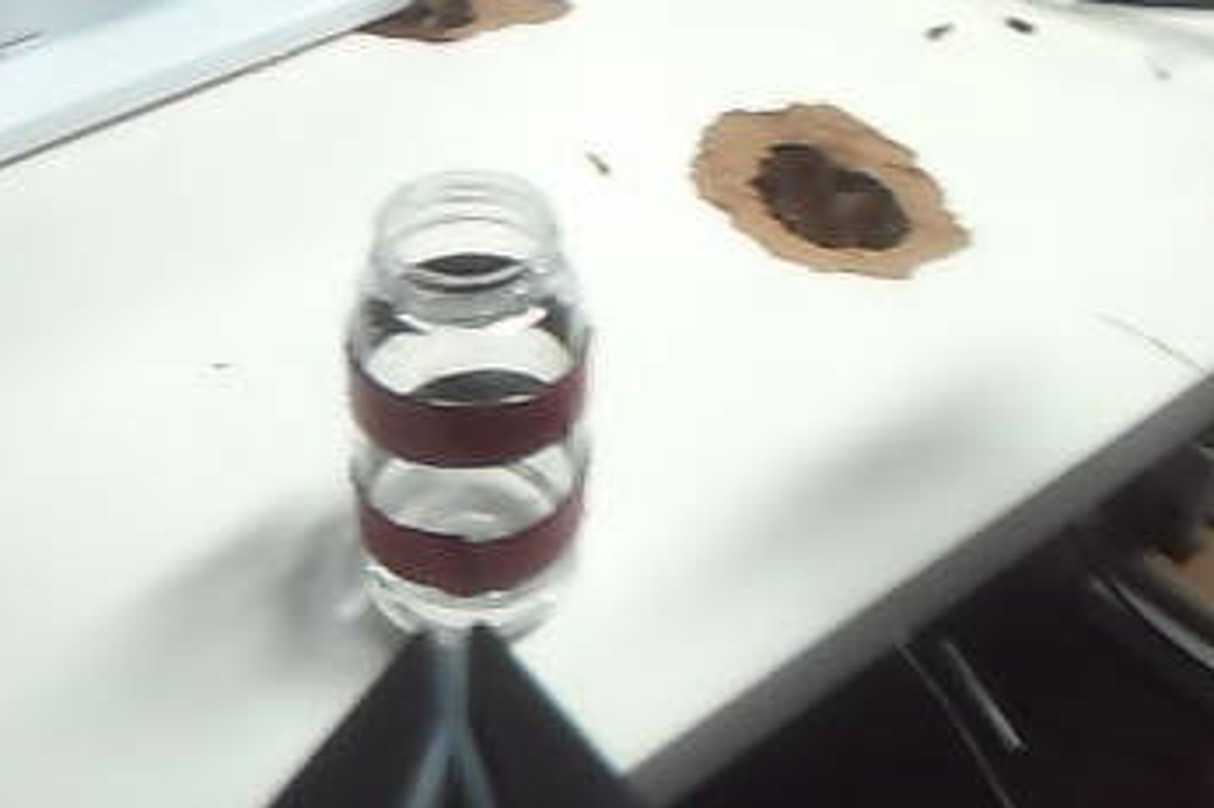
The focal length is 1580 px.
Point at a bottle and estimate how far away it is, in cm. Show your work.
Location: (467, 334)
Edges: (349, 398), (580, 404)
Size in pixels = √((580 - 349)² + (404 - 398)²) = 231 px
Physical size ≈ 5.9 cm
Distance from the camera = focal length · physical size / size in pixels = 1580 · 5.9 / 231 = 40.4 cm
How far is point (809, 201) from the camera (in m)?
0.602
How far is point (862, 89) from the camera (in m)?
0.661
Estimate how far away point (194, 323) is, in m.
0.563
